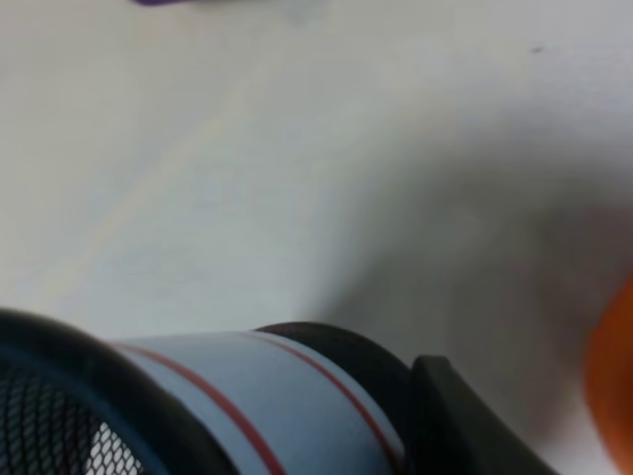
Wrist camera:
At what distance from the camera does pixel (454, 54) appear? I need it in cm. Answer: 21.1
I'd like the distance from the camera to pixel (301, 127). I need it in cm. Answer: 22.0
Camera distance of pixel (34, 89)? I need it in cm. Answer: 24.1
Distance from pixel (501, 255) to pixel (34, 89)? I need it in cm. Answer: 16.6
